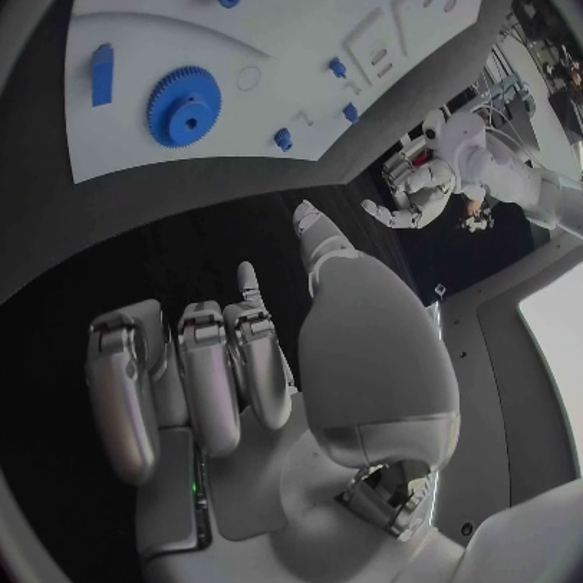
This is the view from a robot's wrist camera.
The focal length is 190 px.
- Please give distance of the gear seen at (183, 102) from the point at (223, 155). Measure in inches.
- Roughly 4.1 in.
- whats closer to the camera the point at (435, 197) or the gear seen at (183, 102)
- The gear seen at (183, 102) is closest.
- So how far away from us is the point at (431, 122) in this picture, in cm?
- Around 21.5 cm.
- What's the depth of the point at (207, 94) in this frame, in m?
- About 0.106 m from the camera.
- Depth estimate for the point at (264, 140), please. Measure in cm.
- Estimated at 21.8 cm.
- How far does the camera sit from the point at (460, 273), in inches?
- Its depth is about 86.4 in.
